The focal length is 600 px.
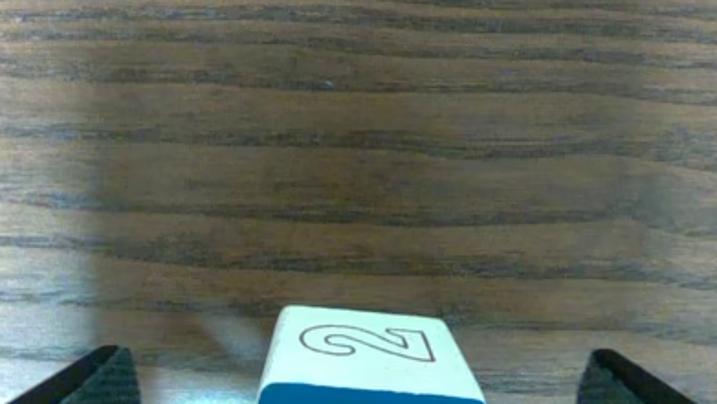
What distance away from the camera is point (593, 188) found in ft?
0.349

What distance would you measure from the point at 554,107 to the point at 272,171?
0.166 feet

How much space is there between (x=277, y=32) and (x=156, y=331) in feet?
0.184

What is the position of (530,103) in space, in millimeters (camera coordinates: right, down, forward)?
(30, -17, 103)

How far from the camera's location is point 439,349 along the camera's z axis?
0.301ft

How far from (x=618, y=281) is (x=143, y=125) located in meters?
0.088

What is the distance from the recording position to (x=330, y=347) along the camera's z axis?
8.8 cm

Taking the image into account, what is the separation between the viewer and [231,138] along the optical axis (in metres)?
0.101

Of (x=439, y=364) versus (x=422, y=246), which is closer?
(x=439, y=364)

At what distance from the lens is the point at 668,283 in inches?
4.31

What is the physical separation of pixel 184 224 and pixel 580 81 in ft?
0.240

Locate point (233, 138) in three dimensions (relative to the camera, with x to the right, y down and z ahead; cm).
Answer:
(-2.1, -1.1, 10.1)

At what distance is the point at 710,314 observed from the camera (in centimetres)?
11.1

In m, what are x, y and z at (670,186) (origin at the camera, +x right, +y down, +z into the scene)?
(0.056, -0.003, 0.107)

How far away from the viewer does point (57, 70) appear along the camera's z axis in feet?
0.320

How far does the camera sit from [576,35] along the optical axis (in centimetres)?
10.2

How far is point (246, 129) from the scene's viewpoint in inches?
3.99

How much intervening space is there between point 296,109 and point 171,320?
0.043 m

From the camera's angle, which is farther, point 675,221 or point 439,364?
point 675,221

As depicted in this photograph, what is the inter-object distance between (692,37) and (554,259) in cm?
4.6
